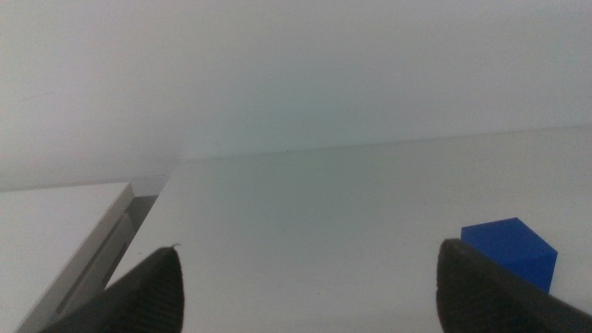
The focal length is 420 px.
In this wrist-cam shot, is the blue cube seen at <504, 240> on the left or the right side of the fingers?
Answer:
right
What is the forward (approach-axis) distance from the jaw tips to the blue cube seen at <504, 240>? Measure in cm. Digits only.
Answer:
19.1
